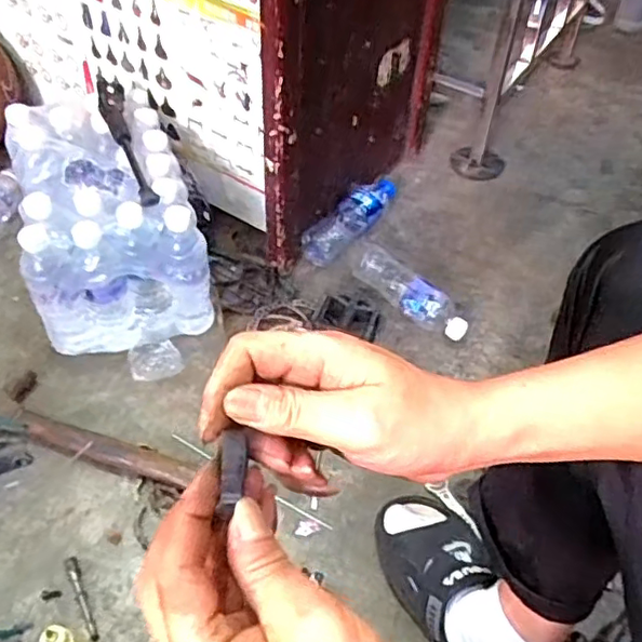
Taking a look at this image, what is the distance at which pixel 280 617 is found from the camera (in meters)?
0.258

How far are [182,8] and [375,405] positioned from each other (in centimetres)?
78.5

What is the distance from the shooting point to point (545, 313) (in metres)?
1.033

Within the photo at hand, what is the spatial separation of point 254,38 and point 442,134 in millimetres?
647

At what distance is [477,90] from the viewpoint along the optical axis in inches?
49.59

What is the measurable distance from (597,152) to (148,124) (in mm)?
934

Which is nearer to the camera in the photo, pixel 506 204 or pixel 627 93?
pixel 506 204

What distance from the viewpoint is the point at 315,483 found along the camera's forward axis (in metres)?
0.329

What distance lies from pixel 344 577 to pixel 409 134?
833mm

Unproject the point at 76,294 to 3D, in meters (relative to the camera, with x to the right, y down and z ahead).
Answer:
(-0.328, -0.036, 0.873)

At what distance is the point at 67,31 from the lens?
1073mm

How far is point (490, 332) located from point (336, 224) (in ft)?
1.047

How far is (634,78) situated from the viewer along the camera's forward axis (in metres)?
1.570

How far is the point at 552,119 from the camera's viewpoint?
1.444 m

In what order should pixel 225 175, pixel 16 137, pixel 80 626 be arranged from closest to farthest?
pixel 80 626, pixel 16 137, pixel 225 175

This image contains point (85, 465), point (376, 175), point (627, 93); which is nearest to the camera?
point (85, 465)

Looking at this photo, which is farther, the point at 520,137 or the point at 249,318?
the point at 520,137

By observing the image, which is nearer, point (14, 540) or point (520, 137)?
point (14, 540)

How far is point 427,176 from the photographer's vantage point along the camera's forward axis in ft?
4.200

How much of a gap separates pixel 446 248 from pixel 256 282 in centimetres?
34.5

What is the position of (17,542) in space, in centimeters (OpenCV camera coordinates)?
(-36.4, 26.5, 78.1)

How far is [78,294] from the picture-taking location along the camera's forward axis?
87.4cm

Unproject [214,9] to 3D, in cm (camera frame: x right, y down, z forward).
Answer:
(-14.1, -41.2, 86.1)
